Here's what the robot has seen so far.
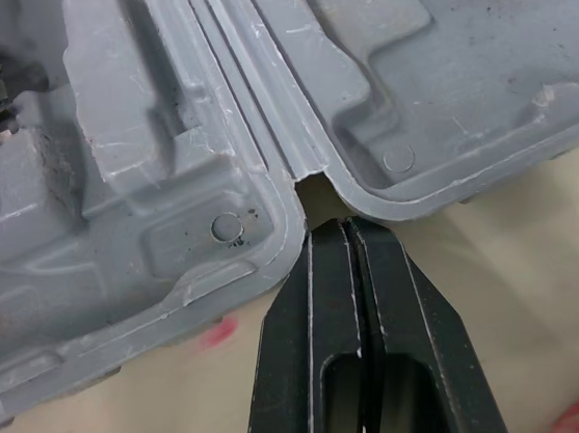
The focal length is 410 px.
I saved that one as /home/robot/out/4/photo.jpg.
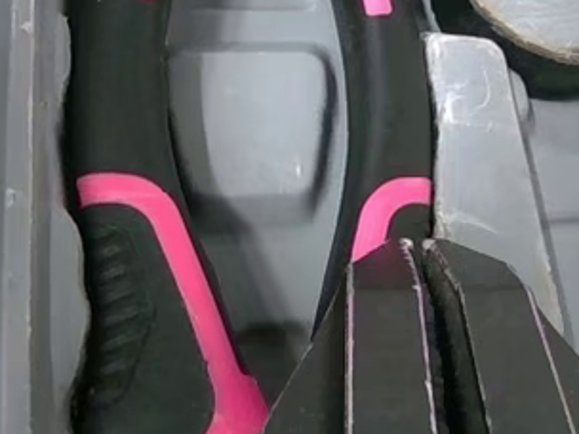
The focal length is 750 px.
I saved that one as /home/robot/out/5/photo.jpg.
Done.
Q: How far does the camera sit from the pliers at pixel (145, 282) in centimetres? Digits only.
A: 9.2
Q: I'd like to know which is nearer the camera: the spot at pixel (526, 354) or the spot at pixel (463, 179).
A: spot at pixel (526, 354)
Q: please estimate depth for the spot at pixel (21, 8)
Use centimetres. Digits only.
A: 10.0
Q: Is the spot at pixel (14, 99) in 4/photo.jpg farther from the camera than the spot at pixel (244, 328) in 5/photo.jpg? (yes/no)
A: Yes
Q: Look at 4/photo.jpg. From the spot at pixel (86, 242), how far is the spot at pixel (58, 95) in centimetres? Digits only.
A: 5.2
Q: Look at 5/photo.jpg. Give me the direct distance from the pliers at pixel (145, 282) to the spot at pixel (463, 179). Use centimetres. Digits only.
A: 4.7
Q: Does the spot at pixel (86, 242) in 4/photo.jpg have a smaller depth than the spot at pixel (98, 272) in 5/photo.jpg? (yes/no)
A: No
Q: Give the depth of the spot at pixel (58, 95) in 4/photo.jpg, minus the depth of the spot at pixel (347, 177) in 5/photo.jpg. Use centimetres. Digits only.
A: 2.0
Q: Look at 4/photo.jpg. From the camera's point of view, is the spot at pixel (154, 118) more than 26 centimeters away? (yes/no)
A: No
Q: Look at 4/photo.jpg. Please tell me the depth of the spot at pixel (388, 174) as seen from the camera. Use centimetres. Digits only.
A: 10.1
